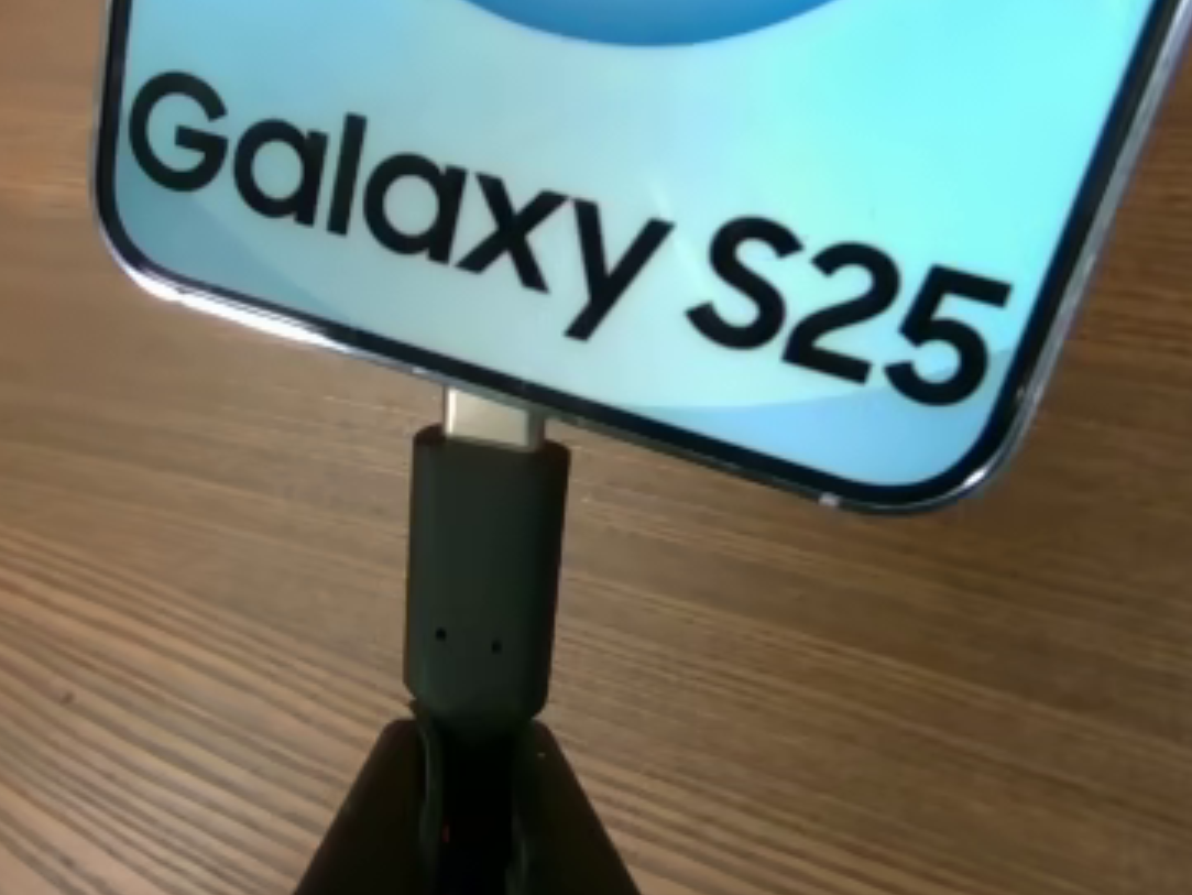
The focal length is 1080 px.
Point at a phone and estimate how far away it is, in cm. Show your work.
Pixel: (632, 84)
Edge pixels: (97, 146), (1137, 146)
Apparent size = 1137 - 97 = 1040 px
Actual size ≈ 7.1 cm
Depth = focal length × actual size / apparent size = 1080 × 7.1 / 1040 = 7.4 cm
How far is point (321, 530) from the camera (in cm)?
33.3
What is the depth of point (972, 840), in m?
0.243
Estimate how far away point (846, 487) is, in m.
0.071
